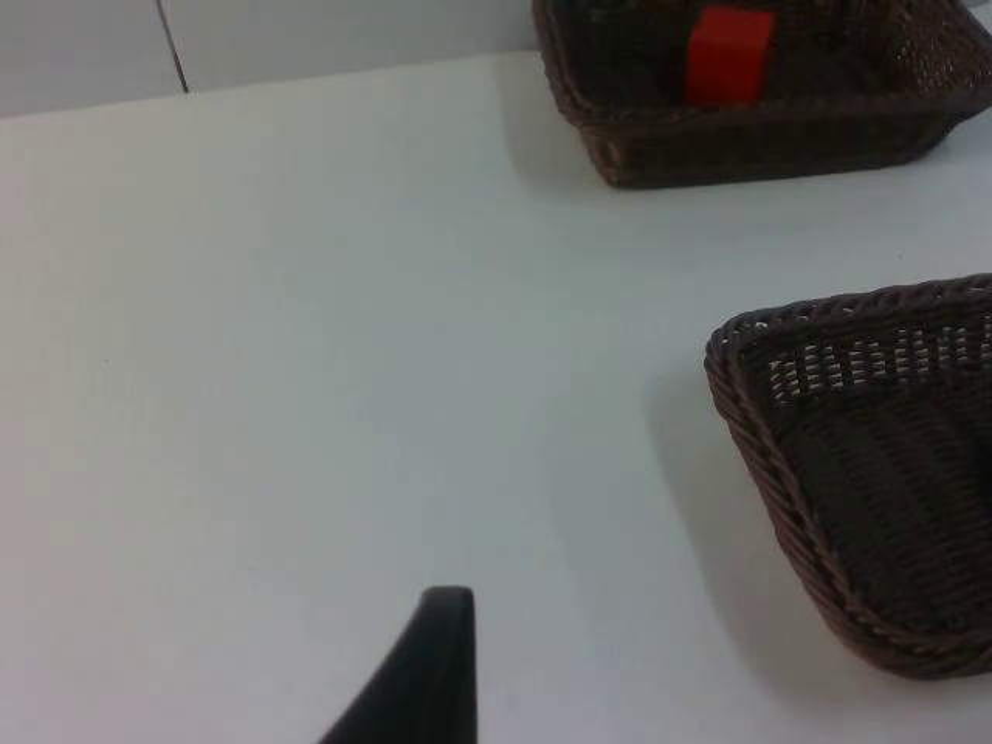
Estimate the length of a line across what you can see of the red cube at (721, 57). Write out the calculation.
Real span ≈ 5.0 cm
Opposite edges: (689, 53), (764, 63)
Span in pixels = √((764 - 689)² + (63 - 53)²) = 76 px
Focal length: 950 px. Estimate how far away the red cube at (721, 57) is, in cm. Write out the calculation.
Depth = focal length × real span / span in pixels = 950 × 5.0 / 76 = 62.5 cm
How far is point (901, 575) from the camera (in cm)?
43.6
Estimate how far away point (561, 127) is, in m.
0.69
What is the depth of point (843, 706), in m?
0.41
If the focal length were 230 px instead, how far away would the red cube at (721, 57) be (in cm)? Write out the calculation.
Depth = focal length × real span / span in pixels = 230 × 5.0 / 76 = 15.1 cm
